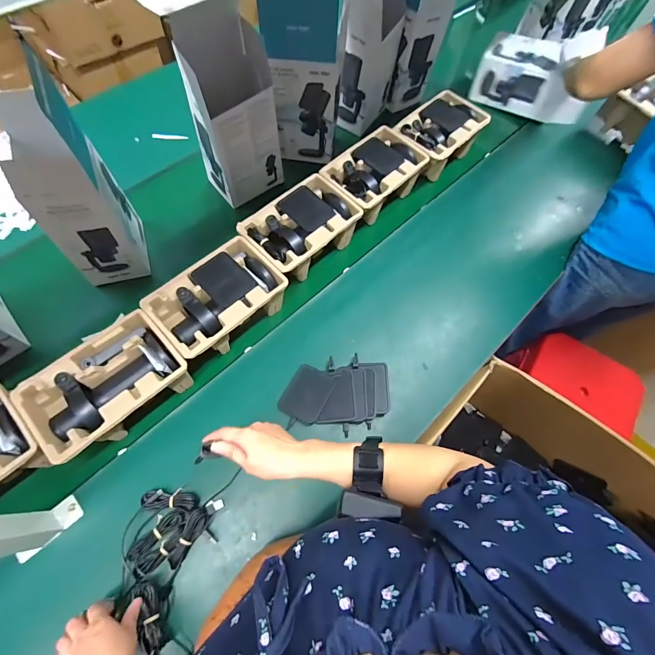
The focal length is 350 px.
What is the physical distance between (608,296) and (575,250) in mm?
128

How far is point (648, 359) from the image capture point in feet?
4.43

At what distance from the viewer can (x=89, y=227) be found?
1.942 ft

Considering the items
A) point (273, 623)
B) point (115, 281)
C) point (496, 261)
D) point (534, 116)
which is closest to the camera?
point (273, 623)

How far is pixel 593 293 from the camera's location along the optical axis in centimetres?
80.3

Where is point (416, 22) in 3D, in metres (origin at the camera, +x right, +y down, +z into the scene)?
(0.213, -0.729, 0.855)

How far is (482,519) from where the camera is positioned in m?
0.24

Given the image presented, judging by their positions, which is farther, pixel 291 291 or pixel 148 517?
pixel 291 291

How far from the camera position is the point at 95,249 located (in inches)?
24.98

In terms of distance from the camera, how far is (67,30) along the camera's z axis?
3.855 ft

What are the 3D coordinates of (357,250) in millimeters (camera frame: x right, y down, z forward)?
(70, -176, 812)

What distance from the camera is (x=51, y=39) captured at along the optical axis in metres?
1.24

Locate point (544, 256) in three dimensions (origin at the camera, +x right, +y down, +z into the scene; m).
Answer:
(0.509, -0.166, 0.829)

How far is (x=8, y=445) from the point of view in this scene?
50.6 centimetres

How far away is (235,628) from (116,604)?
0.39m

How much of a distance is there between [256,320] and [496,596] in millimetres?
598

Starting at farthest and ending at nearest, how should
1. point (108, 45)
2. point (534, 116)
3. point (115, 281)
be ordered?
point (108, 45), point (534, 116), point (115, 281)

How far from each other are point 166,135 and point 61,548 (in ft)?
3.06

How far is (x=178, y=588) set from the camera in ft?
1.69

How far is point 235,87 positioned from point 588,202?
95.0 cm

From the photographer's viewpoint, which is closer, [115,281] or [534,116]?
[115,281]

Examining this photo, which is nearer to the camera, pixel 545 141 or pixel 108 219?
pixel 108 219

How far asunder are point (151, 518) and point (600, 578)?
595 millimetres
